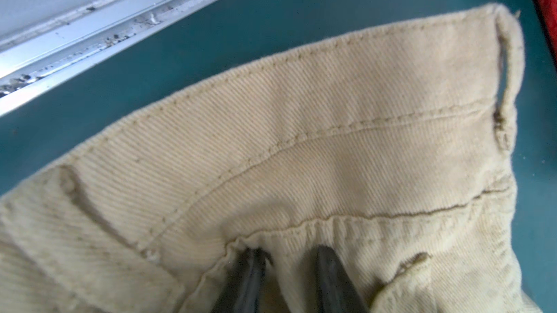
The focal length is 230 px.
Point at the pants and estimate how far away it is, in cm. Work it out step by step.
Pixel: (319, 144)
Edges: (36, 173), (513, 173)
Size in the image = 513 - 36 = 477 px
Actual size ≈ 17.6 cm
Depth = focal length * actual size / size in the image = 230 * 17.6 / 477 = 8.5 cm
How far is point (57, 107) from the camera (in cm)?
8.0
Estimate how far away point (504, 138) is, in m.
0.098
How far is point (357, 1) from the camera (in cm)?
11.0
